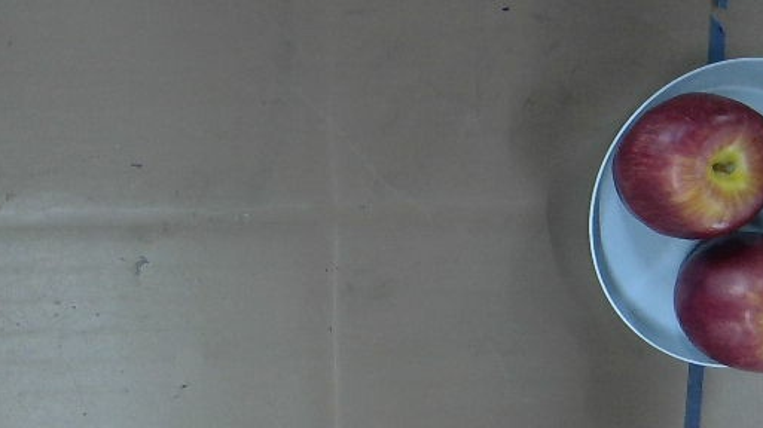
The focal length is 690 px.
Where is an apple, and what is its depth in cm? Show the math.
Position in the image: (696, 159)
Endpoints: (695, 92), (695, 238)
Span in pixels = 238 − 92 = 146 px
Physical span ≈ 7.7 cm
Depth = focal length × physical span ÷ span in pixels = 690 × 7.7 ÷ 146 = 36.4 cm
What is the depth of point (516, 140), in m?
0.420
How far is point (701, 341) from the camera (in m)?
0.400
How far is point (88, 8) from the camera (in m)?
0.405
